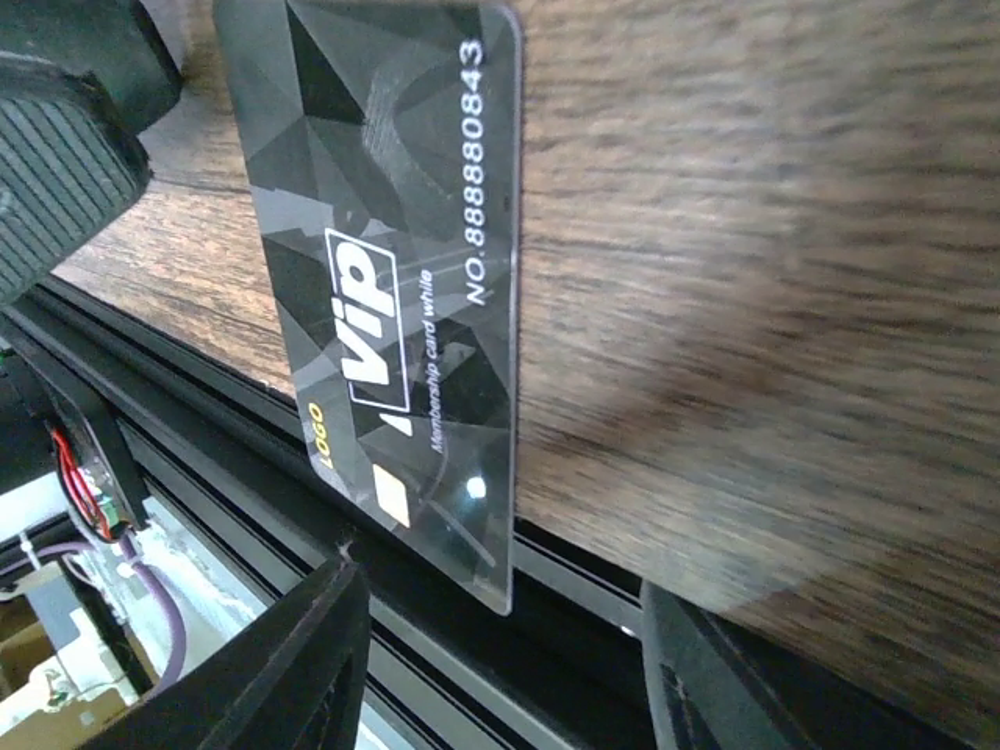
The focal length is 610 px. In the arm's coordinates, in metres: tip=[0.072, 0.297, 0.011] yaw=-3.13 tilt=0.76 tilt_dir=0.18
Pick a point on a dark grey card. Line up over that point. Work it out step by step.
Dark grey card: pixel (392, 266)
Spot straight below the gripper: (507, 594)
Gap right in the image ~ -0.018 m
Gap up in the image ~ 0.050 m
Image right, in the arm's axes = (cos(yaw), sin(yaw)) = (cos(-3.13), sin(-3.13)) = (-1.000, -0.012)
Image up, in the arm's axes = (-sin(yaw), cos(yaw)) = (0.012, -1.000)
Move = gap right * image right + gap up * image up = -0.018 * (-1.000, -0.012) + 0.050 * (0.012, -1.000) = (0.019, -0.050) m
Goal = tip + move = (0.072, 0.297) + (0.019, -0.050) = (0.091, 0.247) m
Length of the move = sqrt(0.019**2 + (-0.050)**2) = 0.053 m
Lined up to begin with (within 0.02 m)? 0.053 >= 0.02, so no
